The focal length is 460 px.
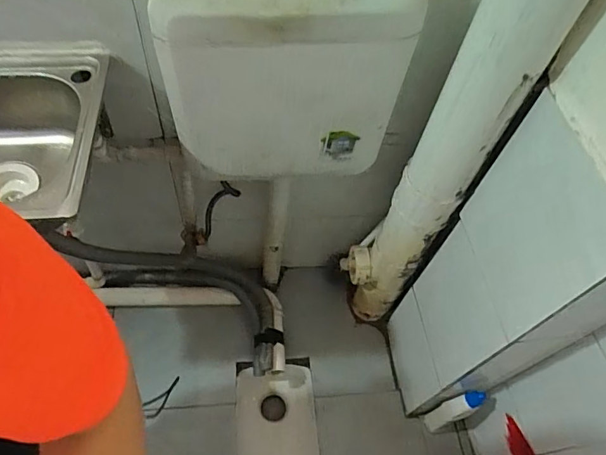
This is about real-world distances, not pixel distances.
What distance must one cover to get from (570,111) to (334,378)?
0.91 metres

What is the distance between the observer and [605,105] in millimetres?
557

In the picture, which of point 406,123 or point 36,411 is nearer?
point 36,411

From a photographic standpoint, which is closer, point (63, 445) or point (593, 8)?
point (63, 445)

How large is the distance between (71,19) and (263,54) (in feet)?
0.98

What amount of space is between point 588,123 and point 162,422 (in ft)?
3.64

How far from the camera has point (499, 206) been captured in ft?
2.60

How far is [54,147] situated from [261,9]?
44.4 centimetres

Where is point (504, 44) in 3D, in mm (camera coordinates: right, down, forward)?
(252, -230, 585)

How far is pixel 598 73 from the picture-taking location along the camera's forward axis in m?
0.56

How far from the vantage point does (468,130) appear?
2.330 feet

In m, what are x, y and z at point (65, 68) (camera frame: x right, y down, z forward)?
(-0.379, -0.253, 0.704)

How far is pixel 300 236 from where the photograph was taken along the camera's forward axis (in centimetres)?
132.5

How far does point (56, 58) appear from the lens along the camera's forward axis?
0.69m

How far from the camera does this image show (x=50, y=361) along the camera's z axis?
10.68 inches

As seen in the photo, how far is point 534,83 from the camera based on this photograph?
0.62 metres

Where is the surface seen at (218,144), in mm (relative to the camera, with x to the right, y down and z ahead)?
(-147, -144, 780)

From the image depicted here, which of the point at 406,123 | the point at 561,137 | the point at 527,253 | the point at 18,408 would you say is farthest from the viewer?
the point at 406,123

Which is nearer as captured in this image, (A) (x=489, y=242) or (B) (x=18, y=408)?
(B) (x=18, y=408)

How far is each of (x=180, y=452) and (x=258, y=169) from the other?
0.77 meters

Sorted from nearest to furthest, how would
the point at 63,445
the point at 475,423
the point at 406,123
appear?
the point at 63,445 < the point at 406,123 < the point at 475,423

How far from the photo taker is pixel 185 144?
807 millimetres

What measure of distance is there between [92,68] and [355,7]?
42.9 cm
